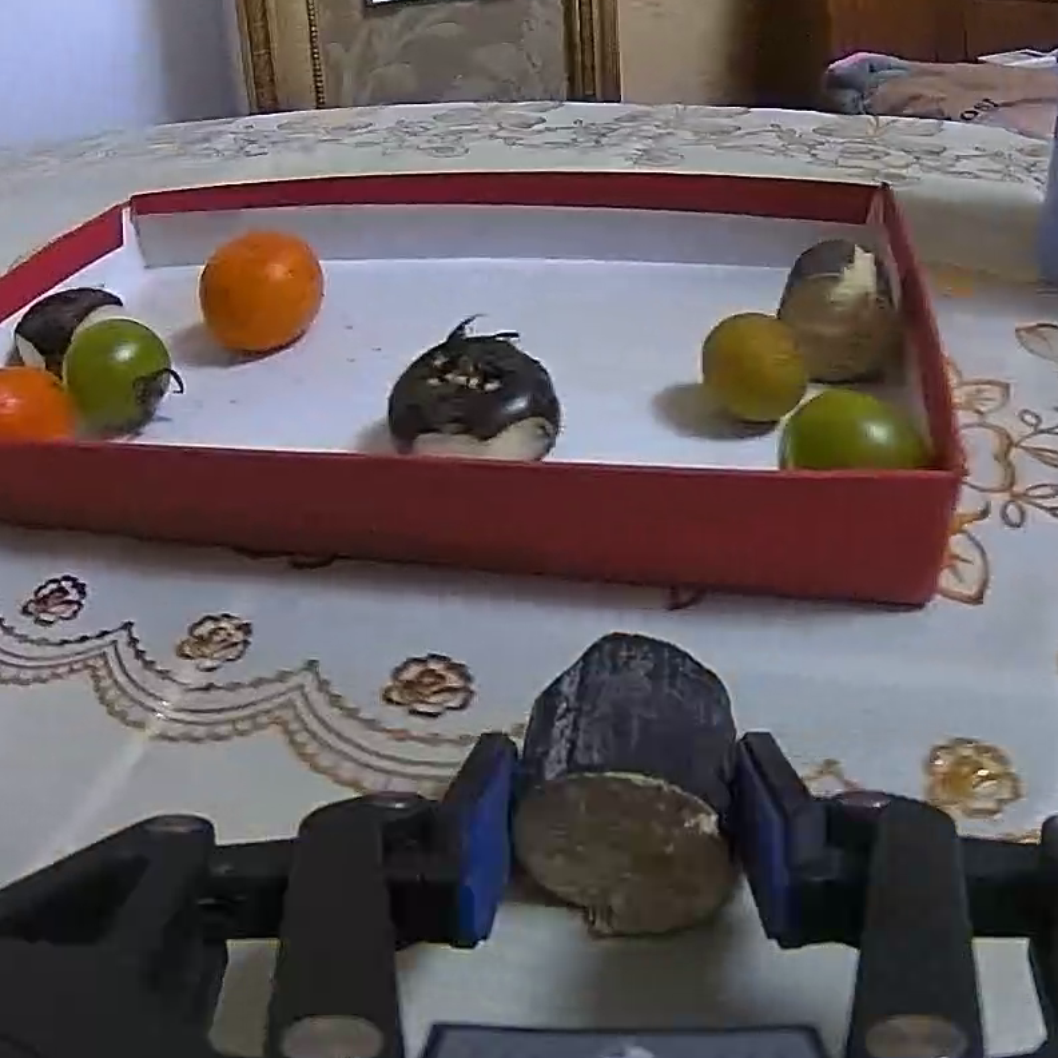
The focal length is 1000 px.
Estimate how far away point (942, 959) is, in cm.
6.7
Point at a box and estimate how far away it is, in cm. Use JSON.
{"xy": [611, 273], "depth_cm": 34.7}
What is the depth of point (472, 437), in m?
0.231
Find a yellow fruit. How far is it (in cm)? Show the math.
Position in the image: (752, 357)
Edge pixels: (754, 313), (754, 422)
Size in pixels = 422 − 313 = 109 px
True size ≈ 2.9 cm
Distance = focal length × true size / size in pixels = 1000 × 2.9 / 109 = 26.6 cm
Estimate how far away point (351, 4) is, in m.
0.868
